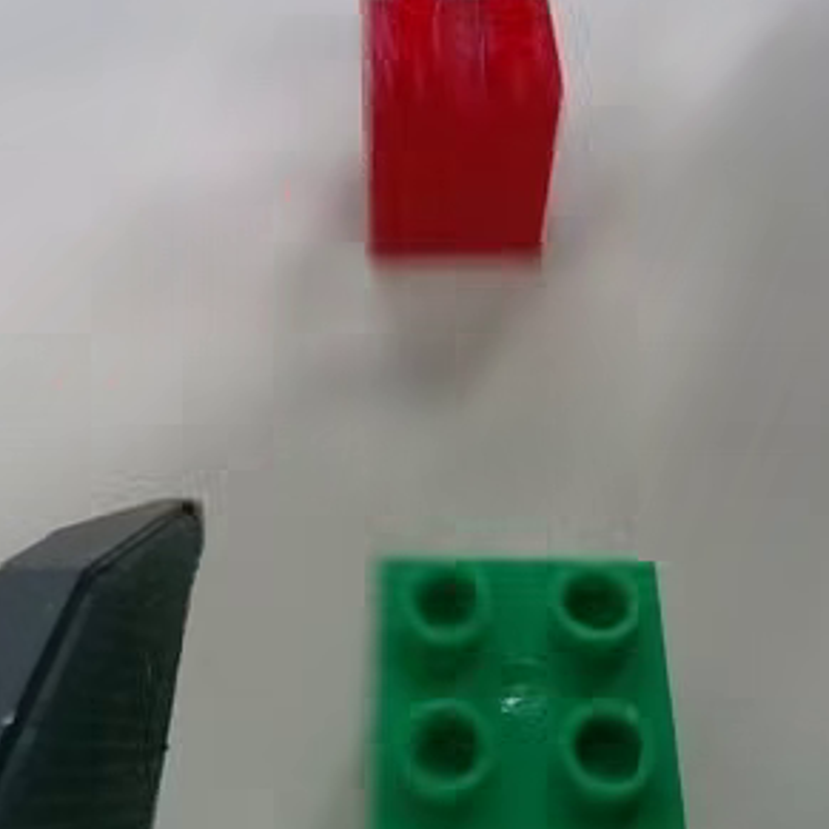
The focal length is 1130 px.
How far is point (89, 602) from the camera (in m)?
0.07
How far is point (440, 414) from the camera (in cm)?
19.0
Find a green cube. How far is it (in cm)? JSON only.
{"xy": [525, 739], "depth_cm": 12.1}
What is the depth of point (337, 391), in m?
0.19
